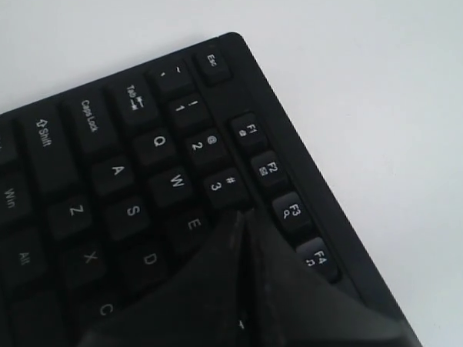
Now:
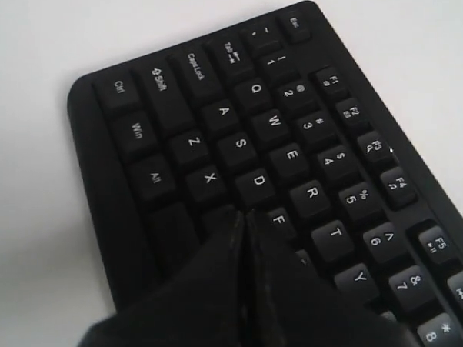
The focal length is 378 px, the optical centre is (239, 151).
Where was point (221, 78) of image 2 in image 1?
[120, 129]
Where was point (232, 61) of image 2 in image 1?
[134, 107]
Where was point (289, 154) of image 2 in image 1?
[190, 223]
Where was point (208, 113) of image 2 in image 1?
[97, 173]
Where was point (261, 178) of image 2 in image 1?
[153, 256]
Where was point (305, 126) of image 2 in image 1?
[213, 187]
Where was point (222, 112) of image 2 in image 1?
[115, 172]
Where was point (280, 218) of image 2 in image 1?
hidden
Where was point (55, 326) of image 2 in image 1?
out of view
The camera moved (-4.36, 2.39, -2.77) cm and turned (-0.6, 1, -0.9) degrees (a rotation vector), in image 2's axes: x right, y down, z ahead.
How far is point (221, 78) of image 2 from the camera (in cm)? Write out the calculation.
In image 1: (120, 129)
Lens distortion: small
With the camera's turn undone = (120, 129) rotated by (0.6, -1, 0.9) degrees = (113, 123)
Disparity in x = 113 − 221 = -108 px
Pixels from centre = 113 − 239 = -126 px
Depth = (focal length × move right − pixels from centre × move ahead) / disparity = (378 × (-4.36) − (-126) × (-2.77)) / (-108) = (-1648.08 − 349.02) / (-108) = -1997.1 / (-108) = 18.5 cm
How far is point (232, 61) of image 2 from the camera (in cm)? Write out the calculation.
In image 1: (134, 107)
Lens distortion: small
With the camera's turn undone = (134, 107) rotated by (0.6, -1, 0.9) degrees = (127, 101)
Disparity in x = 127 − 232 = -105 px
Pixels from centre = 127 − 239 = -112 px
Depth = (focal length × move right − pixels from centre × move ahead) / disparity = (378 × (-4.36) − (-112) × (-2.77)) / (-105) = (-1648.08 − 310.24) / (-105) = -1958.32 / (-105) = 18.7 cm
